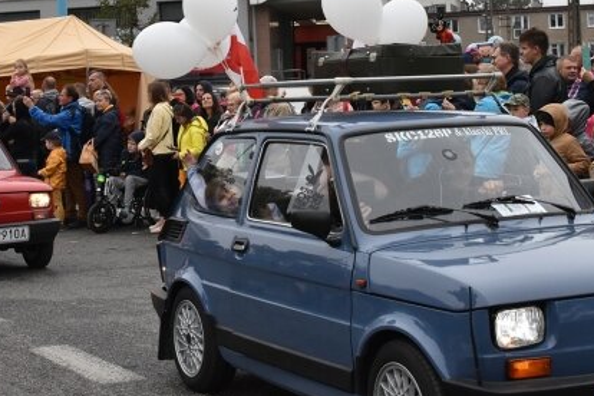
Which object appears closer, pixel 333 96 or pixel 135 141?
pixel 333 96

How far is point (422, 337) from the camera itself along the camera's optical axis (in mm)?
4808

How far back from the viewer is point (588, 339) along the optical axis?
468cm

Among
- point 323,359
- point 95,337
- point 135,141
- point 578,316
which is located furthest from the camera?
point 135,141

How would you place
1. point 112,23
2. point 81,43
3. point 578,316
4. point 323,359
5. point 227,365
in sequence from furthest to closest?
point 112,23 → point 81,43 → point 227,365 → point 323,359 → point 578,316

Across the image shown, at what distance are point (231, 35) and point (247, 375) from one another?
7667 millimetres

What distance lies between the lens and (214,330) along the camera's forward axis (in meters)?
6.59

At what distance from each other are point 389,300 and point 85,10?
103 ft

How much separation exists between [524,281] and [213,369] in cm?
252

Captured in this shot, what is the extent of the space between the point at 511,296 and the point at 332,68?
5.96m

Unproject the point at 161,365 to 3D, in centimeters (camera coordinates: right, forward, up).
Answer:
(-89, 765, -109)

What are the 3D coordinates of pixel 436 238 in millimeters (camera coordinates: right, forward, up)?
(637, 5288, -185)

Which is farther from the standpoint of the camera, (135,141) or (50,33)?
(50,33)

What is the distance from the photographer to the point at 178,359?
7045 millimetres

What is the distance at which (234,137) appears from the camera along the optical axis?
269 inches

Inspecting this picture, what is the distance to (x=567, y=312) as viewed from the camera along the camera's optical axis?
4.65m

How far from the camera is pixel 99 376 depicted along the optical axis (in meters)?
7.38

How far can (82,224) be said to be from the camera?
1719 centimetres

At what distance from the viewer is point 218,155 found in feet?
22.8

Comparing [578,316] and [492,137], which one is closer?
[578,316]

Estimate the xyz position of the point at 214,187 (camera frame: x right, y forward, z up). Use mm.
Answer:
(-488, 6844, 64)

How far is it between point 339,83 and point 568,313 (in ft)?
6.54

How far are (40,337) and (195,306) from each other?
2.40 metres
